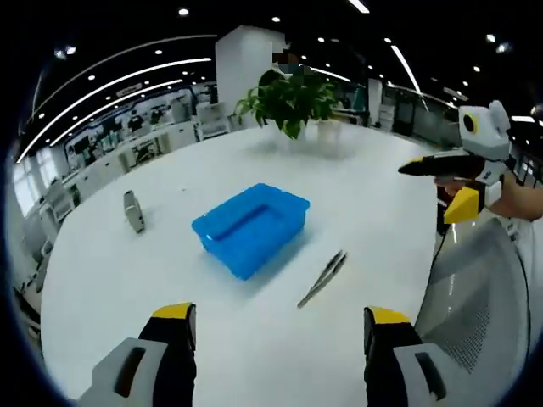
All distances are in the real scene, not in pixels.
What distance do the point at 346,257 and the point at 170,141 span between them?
8.667 feet

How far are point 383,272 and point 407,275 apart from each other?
4.9cm

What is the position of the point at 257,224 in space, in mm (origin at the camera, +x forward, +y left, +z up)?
(334, 44, -8)

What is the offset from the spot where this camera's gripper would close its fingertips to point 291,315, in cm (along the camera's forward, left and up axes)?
(8.7, -0.9, -6.2)

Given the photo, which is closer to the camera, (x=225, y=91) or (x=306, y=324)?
(x=306, y=324)

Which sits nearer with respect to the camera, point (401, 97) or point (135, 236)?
point (135, 236)

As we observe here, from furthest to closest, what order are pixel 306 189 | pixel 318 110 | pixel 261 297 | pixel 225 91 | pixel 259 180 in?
pixel 225 91 > pixel 318 110 > pixel 259 180 > pixel 306 189 > pixel 261 297

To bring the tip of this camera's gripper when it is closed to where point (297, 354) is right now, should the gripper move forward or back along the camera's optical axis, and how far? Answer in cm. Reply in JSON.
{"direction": "forward", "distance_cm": 4.7}

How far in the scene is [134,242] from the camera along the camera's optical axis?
0.295 metres

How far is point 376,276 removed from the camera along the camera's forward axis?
0.239 m

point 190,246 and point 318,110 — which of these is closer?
point 190,246

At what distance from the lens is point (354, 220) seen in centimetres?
34.1

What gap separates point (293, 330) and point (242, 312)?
0.069 meters

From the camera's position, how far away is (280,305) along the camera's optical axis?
21.4cm

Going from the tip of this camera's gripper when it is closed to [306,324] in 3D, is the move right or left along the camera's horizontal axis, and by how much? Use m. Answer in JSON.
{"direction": "right", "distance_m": 0.028}

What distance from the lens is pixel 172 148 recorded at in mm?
2054

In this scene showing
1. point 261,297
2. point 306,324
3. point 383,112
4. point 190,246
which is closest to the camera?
point 306,324

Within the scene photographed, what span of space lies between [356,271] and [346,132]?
3.444ft

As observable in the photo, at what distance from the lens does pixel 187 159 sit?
2.168 feet

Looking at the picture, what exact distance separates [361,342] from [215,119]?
290.1cm

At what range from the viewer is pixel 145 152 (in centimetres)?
318.7

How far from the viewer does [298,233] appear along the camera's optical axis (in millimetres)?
316

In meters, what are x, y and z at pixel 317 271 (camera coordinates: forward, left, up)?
(0.254, -0.054, -0.077)

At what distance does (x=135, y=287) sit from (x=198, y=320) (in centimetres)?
14.3

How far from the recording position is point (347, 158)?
2.017 ft

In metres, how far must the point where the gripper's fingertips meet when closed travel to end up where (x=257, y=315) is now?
0.112

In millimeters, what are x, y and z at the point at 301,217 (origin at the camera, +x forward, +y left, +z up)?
(298, -34, 4)
